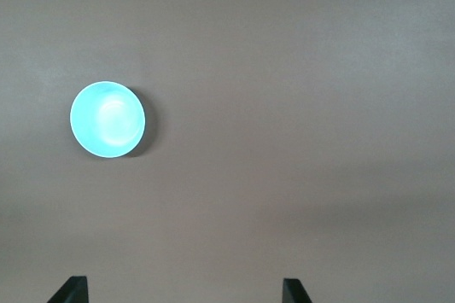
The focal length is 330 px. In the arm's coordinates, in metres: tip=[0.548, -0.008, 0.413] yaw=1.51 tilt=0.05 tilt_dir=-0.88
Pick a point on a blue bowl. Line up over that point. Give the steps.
Blue bowl: pixel (107, 113)
Where the gripper would land: (210, 164)
Offset right in the image ≈ -0.174 m
Offset up in the image ≈ 0.090 m
Image right, in the arm's axes = (cos(yaw), sin(yaw)) = (cos(1.51), sin(1.51)) = (0.061, 0.998)
Image up, in the arm's axes = (-sin(yaw), cos(yaw)) = (-0.998, 0.061)
Move = offset right × image right + offset up × image up = -0.174 × (0.061, 0.998) + 0.090 × (-0.998, 0.061) = (-0.100, -0.168) m
Target = tip + move = (0.548, -0.008) + (-0.100, -0.168) = (0.448, -0.176) m
Length of the move = √((-0.100)² + (-0.168)²) = 0.196 m
Lined up before moving (within 0.02 m)? 0.196 ≥ 0.02, so no
